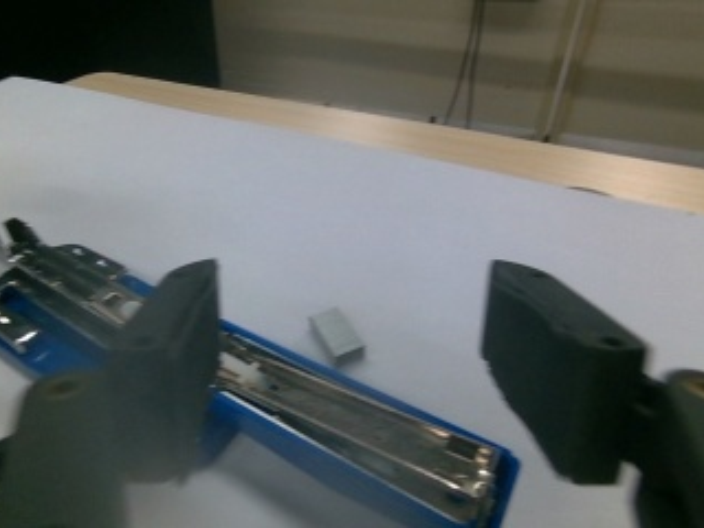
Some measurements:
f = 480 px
The small grey staple block at column 337, row 333 lies at roughly 0.185 m from the camera.
The true width of the small grey staple block at column 337, row 333 is 0.014 m.
Measured from the camera, the stapler at column 339, row 405 is 0.126 m away.
